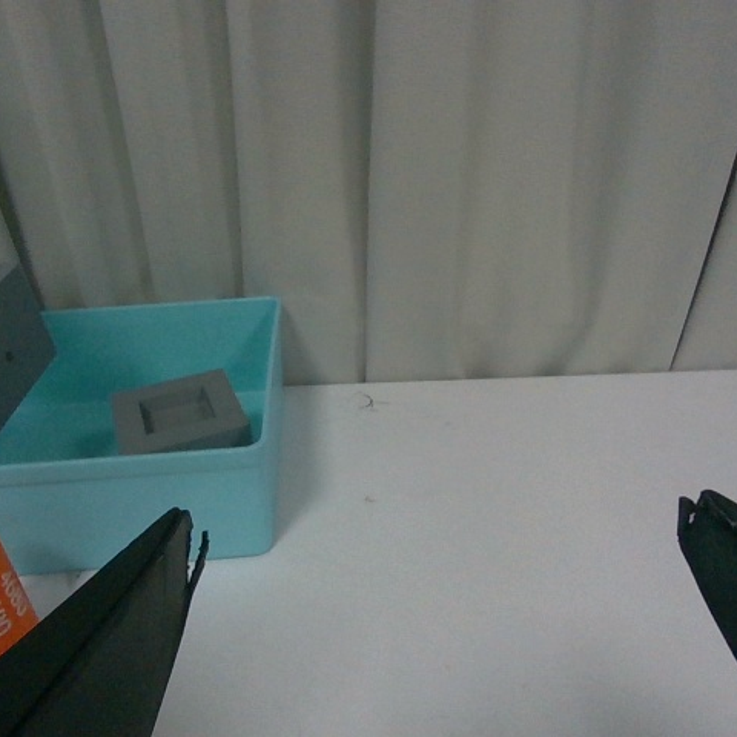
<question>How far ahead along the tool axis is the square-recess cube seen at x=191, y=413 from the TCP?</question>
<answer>About 31.0 centimetres</answer>
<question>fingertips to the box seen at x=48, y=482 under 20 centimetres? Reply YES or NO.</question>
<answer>NO</answer>
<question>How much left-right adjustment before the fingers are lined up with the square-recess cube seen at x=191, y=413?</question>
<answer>Left 14.1 centimetres</answer>
